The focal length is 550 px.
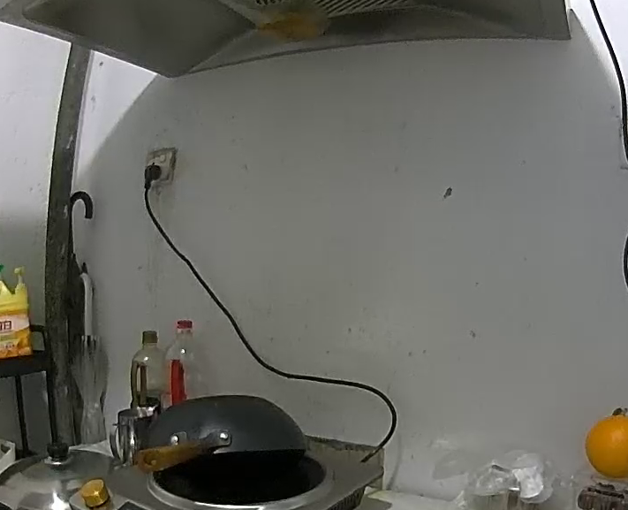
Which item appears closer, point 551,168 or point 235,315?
point 551,168

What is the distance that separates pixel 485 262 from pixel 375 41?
1.575 feet

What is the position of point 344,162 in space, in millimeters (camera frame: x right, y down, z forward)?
(54, -176, 1021)

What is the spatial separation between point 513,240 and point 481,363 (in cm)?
21.4

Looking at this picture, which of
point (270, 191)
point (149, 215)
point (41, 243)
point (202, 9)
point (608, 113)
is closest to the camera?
point (608, 113)

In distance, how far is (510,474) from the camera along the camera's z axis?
2.341 feet

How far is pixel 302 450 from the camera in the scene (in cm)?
85.4

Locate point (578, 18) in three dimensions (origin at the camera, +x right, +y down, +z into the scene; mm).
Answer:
(435, -450, 830)

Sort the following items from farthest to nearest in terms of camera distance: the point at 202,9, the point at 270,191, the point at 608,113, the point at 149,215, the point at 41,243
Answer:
the point at 41,243, the point at 149,215, the point at 270,191, the point at 202,9, the point at 608,113

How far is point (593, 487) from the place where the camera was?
650 mm

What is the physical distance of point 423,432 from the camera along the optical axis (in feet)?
2.972

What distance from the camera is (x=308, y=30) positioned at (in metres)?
0.890

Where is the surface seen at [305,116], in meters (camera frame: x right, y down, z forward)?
(-0.025, -0.279, 1.073)

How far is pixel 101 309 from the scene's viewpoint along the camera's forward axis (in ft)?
4.359

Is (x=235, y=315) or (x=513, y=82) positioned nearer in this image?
(x=513, y=82)

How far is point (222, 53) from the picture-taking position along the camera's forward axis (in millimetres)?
1167

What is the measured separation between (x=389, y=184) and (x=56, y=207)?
868 millimetres

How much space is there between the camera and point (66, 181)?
1.322m

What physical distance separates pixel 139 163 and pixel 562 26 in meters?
0.972

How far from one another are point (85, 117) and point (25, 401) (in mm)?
786

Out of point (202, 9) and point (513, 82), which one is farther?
point (202, 9)

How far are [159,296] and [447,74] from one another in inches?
30.51

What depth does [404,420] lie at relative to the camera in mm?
924
